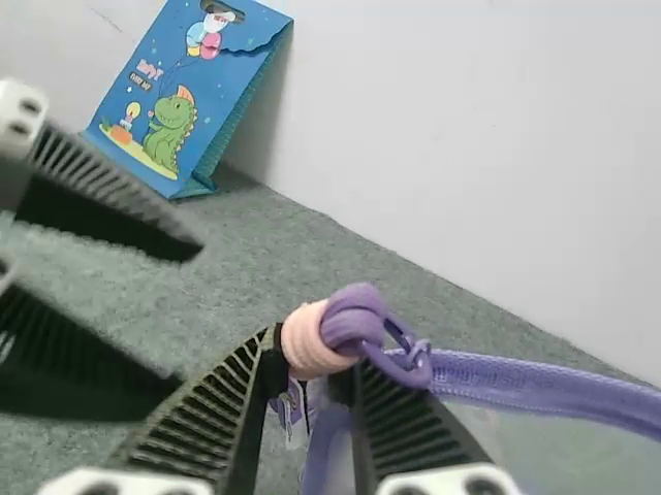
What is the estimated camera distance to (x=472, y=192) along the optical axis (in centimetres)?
52.2

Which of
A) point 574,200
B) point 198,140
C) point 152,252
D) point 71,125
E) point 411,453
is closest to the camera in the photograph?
point 411,453

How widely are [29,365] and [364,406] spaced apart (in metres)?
0.081

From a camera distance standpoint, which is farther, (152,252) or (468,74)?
(468,74)

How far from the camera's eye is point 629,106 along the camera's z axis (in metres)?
0.422

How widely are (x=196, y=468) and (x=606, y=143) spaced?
18.67 inches

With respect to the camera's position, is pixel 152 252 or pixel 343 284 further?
pixel 343 284

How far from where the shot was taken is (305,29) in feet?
1.848

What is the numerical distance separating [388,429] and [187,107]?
570 mm

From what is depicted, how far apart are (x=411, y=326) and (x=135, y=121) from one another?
1.431 ft

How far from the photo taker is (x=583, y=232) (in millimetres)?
475

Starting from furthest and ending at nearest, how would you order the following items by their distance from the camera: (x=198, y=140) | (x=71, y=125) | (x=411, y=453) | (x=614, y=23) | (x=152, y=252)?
(x=71, y=125), (x=198, y=140), (x=614, y=23), (x=152, y=252), (x=411, y=453)

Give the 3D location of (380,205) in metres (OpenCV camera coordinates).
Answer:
(0.051, -0.054, 0.589)

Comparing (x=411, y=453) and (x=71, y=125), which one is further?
(x=71, y=125)

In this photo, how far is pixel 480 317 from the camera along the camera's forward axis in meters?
0.515

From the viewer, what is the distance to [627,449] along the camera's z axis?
0.388 metres

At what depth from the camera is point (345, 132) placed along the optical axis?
58.1 centimetres

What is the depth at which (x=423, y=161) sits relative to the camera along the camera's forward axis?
54.0cm

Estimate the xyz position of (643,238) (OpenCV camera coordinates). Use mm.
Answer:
(291, -9, 448)

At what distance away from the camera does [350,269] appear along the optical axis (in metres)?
0.538

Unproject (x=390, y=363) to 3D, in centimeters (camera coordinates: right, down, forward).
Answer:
(1.1, 2.6, 10.3)

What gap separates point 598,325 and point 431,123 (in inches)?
11.05

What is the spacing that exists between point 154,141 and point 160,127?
2.0 centimetres
